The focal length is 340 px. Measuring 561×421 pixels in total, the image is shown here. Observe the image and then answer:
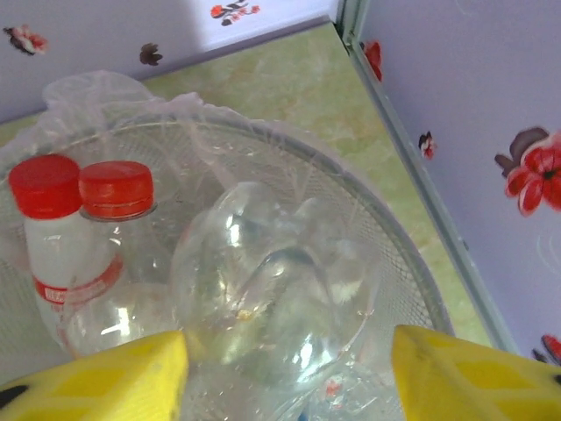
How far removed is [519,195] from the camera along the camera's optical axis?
1.181ft

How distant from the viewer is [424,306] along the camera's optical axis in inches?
6.43

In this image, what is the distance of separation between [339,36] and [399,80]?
0.135 meters

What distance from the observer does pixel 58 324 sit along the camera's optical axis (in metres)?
0.196

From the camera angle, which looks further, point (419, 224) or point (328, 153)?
point (419, 224)

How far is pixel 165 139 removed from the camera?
183 mm

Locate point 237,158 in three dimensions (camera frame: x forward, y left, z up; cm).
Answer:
(19.0, 2.5, 2.9)

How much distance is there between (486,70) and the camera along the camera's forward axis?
0.346 meters

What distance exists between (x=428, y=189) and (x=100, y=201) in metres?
0.463

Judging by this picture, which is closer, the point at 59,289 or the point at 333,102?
the point at 59,289

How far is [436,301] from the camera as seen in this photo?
0.159 m

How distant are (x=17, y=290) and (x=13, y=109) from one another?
430 millimetres

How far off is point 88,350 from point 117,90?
0.444 ft

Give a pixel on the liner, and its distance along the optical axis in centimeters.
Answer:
[105,92], 17.9 centimeters

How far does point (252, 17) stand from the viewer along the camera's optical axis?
1.637ft

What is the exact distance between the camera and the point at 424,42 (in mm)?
423

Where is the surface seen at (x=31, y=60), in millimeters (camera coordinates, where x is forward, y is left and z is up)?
(439, 327, 196)

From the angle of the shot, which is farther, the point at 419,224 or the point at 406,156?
the point at 406,156
